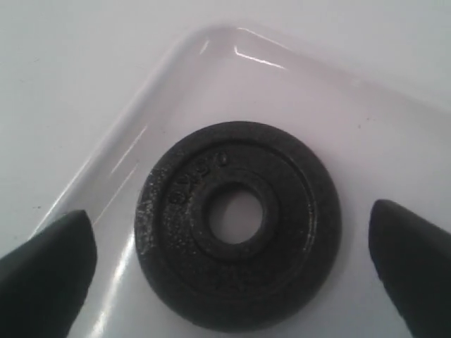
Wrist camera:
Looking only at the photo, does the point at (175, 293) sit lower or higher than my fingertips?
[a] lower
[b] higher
[a] lower

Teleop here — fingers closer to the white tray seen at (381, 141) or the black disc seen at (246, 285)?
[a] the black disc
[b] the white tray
[a] the black disc

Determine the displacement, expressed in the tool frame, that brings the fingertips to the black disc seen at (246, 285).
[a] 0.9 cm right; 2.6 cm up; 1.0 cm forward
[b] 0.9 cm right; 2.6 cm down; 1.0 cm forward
[b] 0.9 cm right; 2.6 cm down; 1.0 cm forward

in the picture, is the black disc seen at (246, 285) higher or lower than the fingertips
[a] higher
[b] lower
[b] lower

